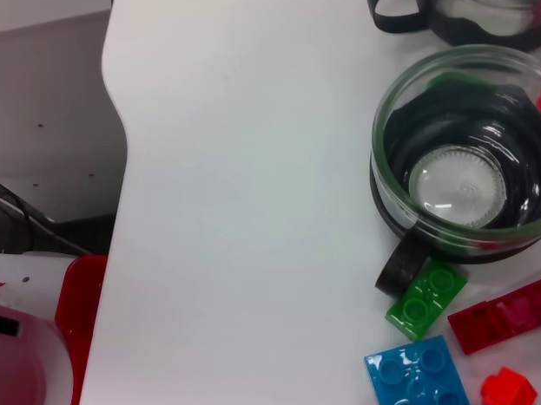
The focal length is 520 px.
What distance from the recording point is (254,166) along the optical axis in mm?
246

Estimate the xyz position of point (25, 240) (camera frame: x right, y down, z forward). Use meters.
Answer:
(-0.466, 0.073, 1.015)

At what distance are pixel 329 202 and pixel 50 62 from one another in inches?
19.34

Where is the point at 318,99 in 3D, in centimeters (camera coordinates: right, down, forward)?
(2.3, -5.0, 25.4)

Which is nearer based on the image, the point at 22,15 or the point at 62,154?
the point at 22,15

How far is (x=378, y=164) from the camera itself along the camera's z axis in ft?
0.614

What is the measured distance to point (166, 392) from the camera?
8.43 inches

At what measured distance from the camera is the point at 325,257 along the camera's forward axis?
0.225 m

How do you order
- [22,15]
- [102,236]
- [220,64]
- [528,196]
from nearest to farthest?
[528,196] < [220,64] < [22,15] < [102,236]

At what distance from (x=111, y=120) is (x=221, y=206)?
0.526m

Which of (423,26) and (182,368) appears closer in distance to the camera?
(182,368)

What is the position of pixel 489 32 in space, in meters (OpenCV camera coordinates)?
(0.093, -0.072, 0.225)

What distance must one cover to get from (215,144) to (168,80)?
0.046 meters

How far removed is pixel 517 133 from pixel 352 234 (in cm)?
7.7

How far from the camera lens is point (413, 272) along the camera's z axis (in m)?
0.198

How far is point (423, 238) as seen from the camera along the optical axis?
0.196 meters

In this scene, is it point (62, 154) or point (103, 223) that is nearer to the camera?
point (62, 154)

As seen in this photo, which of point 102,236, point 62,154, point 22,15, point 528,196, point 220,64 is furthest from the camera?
point 102,236

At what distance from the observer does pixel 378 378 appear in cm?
20.0

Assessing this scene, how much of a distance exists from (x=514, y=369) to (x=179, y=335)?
5.22 inches

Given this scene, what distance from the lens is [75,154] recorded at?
784mm

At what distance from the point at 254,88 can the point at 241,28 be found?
3.7 centimetres

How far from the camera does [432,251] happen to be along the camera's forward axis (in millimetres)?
202
